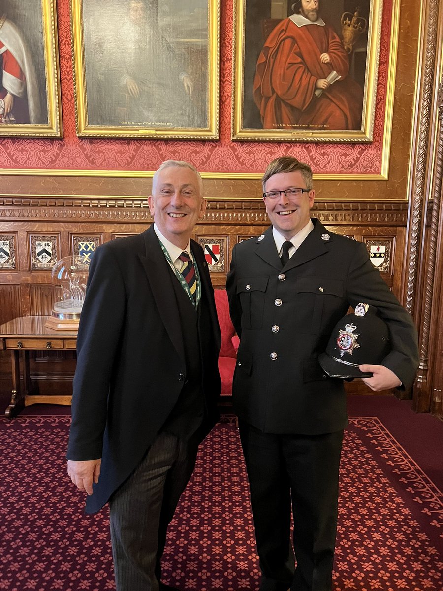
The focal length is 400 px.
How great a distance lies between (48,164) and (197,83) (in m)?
1.96

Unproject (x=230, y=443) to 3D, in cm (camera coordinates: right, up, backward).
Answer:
(8, -140, -380)

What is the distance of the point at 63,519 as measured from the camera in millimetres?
2740

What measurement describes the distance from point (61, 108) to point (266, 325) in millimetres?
4129

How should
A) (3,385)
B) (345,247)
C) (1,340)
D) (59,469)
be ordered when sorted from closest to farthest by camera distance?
1. (345,247)
2. (59,469)
3. (1,340)
4. (3,385)

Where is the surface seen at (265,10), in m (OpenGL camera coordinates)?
(0.49, 3.14, -4.43)

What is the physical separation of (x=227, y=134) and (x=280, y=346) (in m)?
3.63

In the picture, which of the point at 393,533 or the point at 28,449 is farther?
the point at 28,449

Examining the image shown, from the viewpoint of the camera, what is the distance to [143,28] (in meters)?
4.44

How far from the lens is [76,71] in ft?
14.9

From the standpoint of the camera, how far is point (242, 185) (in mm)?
4816

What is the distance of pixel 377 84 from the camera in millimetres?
4641

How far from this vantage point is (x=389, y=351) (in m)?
1.71

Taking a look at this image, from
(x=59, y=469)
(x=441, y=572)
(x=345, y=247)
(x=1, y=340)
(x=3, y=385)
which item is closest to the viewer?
(x=345, y=247)

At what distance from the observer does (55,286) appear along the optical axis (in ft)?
15.8

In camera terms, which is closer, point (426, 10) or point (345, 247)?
point (345, 247)

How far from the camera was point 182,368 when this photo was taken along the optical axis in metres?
1.60

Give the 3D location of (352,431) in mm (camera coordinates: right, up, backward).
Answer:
(1334, -1379, -4090)

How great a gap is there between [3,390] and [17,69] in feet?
12.5

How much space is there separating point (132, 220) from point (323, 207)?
2296mm

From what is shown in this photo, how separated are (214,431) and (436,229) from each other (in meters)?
3.24

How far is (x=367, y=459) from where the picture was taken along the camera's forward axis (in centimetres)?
355
